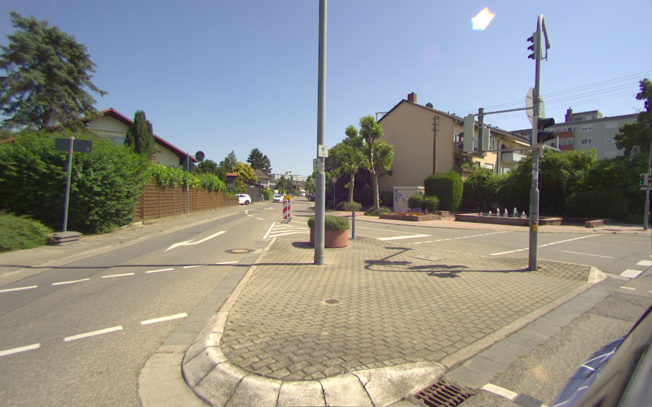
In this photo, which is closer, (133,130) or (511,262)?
(511,262)

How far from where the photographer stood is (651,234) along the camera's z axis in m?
15.4

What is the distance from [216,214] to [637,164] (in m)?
31.1

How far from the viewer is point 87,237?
11173 mm

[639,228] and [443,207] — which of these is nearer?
[639,228]

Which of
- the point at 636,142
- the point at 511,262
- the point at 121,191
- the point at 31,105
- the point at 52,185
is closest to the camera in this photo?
the point at 511,262

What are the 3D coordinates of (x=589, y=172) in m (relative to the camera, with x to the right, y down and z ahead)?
(19.87, -1.92, 25.06)

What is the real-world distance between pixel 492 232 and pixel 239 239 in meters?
11.7

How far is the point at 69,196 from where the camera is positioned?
35.4ft

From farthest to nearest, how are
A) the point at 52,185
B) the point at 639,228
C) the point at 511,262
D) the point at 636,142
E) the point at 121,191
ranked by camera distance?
the point at 636,142 → the point at 639,228 → the point at 121,191 → the point at 52,185 → the point at 511,262

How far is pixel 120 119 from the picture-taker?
26144mm

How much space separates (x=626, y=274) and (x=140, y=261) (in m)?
10.4

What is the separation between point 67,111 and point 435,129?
27305 millimetres

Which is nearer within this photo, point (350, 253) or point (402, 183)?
point (350, 253)

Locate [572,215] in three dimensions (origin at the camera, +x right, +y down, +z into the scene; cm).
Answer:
(1876, 118, 2519)

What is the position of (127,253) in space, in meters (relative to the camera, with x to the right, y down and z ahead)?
(-4.92, 1.32, 8.54)

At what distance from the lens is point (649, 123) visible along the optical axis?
2539 cm

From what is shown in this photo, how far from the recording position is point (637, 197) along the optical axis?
23.4 m

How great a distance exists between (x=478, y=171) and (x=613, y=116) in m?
56.5

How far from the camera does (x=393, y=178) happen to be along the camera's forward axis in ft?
131

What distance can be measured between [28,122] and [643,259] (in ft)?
68.2

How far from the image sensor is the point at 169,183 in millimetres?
18067

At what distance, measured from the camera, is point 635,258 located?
29.3 ft
